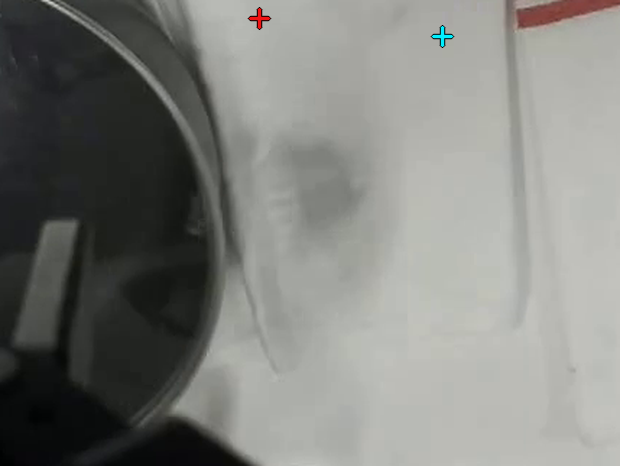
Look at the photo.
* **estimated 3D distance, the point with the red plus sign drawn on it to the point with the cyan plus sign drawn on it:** 0.086m
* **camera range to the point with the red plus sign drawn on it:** 0.487m
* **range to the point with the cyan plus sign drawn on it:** 0.499m
